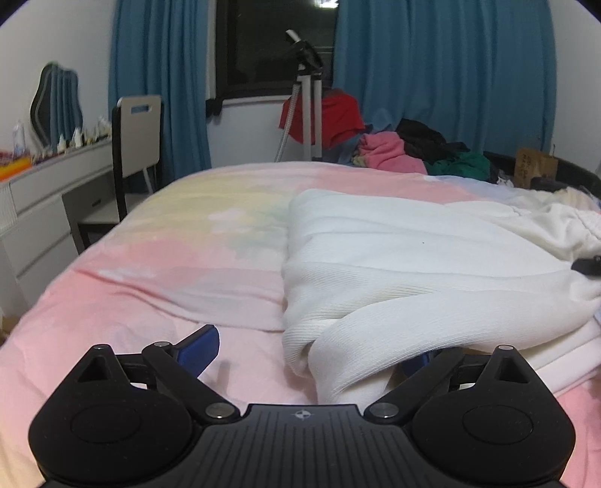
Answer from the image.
Q1. Does the photo show a chair?
A1. Yes

Q2. Taking depth into account, what's the distance between point (78, 168) and point (117, 154)? Round it. Reply in plain English.
A2. Measured in 3D, the distance from point (78, 168) to point (117, 154) is 0.22 meters.

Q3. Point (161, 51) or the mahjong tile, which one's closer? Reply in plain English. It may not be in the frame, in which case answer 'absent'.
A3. absent

